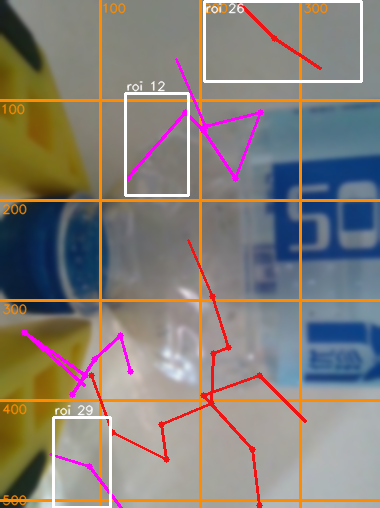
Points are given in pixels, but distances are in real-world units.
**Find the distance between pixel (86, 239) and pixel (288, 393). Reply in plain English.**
Somewhere around 87 mm.

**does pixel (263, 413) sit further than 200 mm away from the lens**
No.

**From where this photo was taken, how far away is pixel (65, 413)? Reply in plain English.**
Looks like 73 mm.

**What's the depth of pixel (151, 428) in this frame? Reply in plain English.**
Around 118 mm.

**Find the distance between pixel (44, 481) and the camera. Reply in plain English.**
Roughly 127 mm.

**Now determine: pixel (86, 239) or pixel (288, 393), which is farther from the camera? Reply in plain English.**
Pixel (288, 393) is deeper.

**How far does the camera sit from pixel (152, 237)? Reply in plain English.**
The camera is 71 mm from pixel (152, 237).

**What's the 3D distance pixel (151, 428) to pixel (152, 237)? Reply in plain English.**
About 84 mm.

